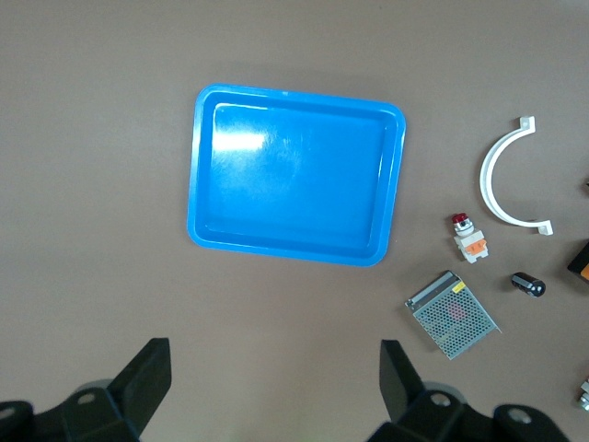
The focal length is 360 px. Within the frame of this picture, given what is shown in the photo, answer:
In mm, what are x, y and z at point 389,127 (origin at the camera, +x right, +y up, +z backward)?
(149, 157, -574)

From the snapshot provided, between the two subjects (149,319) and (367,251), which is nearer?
(367,251)

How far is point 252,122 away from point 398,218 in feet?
0.971

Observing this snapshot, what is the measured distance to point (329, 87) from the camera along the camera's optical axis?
0.581m

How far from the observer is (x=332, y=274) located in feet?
2.067

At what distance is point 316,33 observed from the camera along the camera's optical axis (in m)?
0.568

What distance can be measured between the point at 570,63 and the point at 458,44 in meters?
0.181

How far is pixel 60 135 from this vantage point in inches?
23.64

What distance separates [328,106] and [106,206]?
1.365ft

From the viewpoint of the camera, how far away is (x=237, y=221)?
0.616 meters

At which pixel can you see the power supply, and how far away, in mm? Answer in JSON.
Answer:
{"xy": [452, 315], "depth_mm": 596}

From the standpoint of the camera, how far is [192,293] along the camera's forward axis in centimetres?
64.0

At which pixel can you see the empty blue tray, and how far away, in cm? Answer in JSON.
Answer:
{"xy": [296, 174], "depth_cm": 60.2}

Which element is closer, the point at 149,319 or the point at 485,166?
the point at 485,166

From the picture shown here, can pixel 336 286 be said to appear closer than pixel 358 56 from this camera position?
No

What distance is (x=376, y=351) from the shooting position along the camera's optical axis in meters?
0.651

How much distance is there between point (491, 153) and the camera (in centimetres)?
57.7

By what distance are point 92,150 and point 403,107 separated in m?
0.528

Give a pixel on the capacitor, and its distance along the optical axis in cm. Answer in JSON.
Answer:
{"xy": [528, 284], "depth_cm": 58.1}

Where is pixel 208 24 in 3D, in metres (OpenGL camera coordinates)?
(-0.143, 0.322, -0.569)
